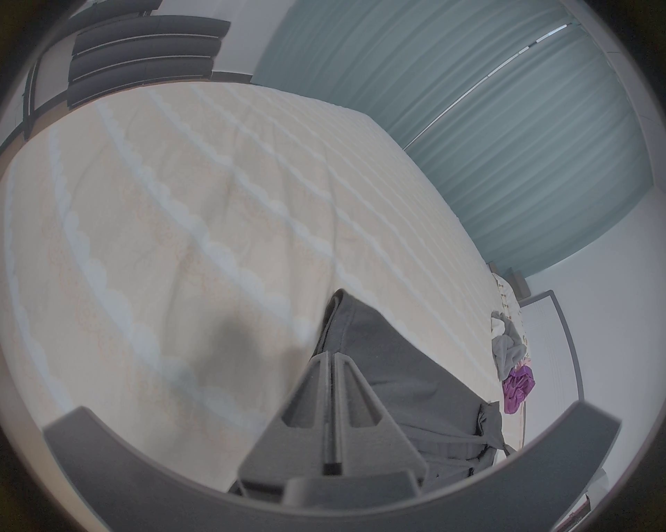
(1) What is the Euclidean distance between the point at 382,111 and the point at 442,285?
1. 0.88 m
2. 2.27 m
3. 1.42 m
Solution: 3. 1.42 m
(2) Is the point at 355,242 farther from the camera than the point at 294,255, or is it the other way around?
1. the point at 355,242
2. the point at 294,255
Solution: 1. the point at 355,242
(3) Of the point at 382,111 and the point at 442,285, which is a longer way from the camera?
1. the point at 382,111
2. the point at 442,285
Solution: 1. the point at 382,111
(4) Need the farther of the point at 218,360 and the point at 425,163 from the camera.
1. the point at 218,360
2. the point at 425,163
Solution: 2. the point at 425,163
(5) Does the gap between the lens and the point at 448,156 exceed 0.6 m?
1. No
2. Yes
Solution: 2. Yes
